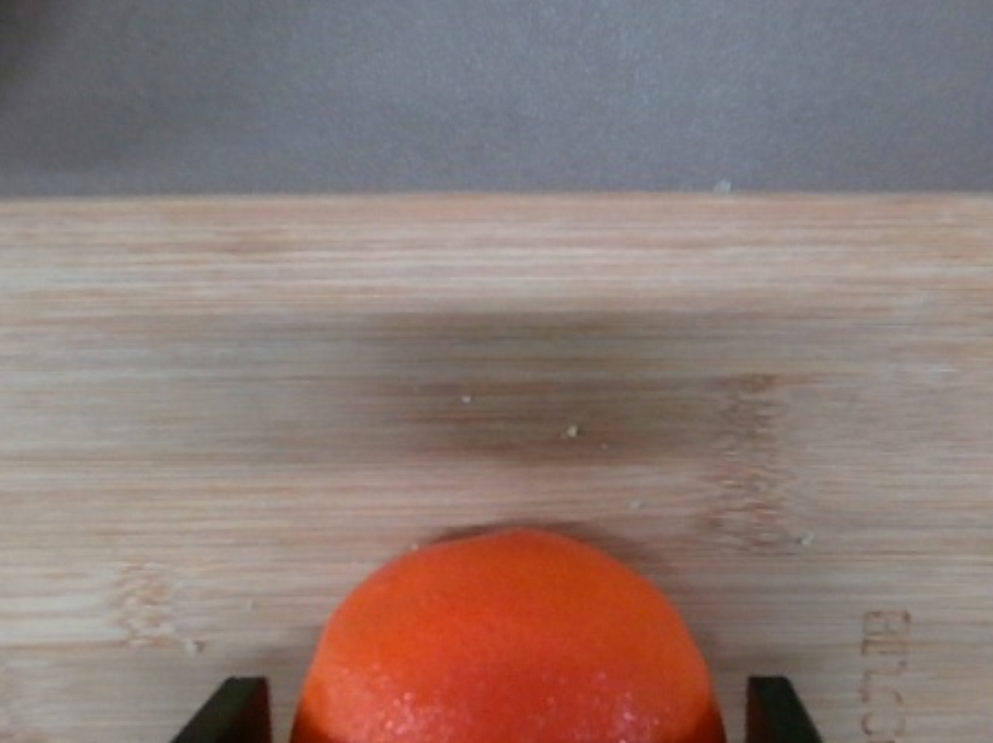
In the gripper's frame, the cutting board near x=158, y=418 sits relative to its pointing line, up or down, at 0.05 m up.
To line the gripper up with the cutting board, it needs to move 0.07 m left.
Distance from the fingertips to the orange: 0.04 m.
